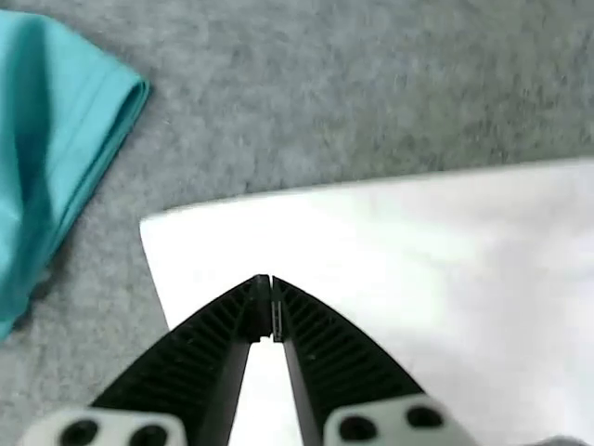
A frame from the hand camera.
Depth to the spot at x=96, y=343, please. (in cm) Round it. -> The camera is 20 cm from the spot at x=96, y=343.
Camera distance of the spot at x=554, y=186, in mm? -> Roughly 191 mm from the viewpoint.
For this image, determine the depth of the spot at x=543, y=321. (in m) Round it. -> It's 0.20 m away.
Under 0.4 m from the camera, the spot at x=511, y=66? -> yes
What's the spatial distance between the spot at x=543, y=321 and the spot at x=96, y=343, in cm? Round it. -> My estimate is 21 cm.
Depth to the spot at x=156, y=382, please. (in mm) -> Looks like 86 mm.
